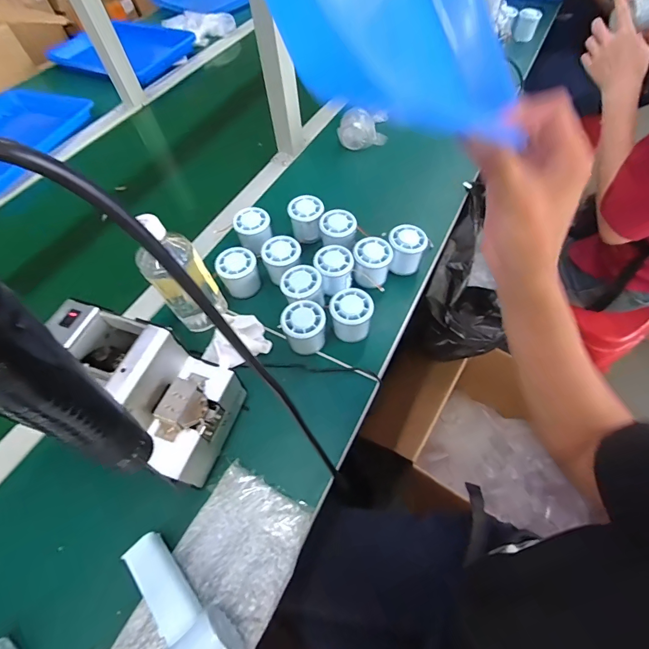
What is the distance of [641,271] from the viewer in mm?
678

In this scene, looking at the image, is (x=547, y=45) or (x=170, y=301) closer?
(x=170, y=301)

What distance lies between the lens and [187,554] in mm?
401

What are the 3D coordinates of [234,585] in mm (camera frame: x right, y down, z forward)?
(-92, 271, 381)

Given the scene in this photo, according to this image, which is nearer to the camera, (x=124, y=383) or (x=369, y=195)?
(x=124, y=383)

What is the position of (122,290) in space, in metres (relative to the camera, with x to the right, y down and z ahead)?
(-0.363, -0.062, 0.661)

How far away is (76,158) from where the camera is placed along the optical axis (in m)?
0.82

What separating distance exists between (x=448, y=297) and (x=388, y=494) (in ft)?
2.21

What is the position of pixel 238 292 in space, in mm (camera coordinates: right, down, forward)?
(-131, -49, 555)

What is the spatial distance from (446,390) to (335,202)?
519mm

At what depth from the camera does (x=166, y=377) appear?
0.39 m

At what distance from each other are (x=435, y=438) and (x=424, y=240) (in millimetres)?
776

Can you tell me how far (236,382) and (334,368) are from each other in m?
0.14

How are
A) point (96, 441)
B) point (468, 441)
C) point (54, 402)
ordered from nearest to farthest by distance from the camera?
point (54, 402), point (96, 441), point (468, 441)

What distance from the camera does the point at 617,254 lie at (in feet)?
2.20

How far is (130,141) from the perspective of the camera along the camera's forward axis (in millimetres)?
905

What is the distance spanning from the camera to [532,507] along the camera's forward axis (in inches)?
39.84

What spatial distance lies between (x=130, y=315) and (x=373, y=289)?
38.4cm

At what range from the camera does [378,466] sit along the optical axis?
108.9 centimetres

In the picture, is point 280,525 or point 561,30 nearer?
point 280,525

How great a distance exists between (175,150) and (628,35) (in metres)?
0.99

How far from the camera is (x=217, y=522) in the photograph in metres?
0.41

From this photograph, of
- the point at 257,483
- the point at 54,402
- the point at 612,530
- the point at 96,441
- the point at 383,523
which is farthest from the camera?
the point at 383,523
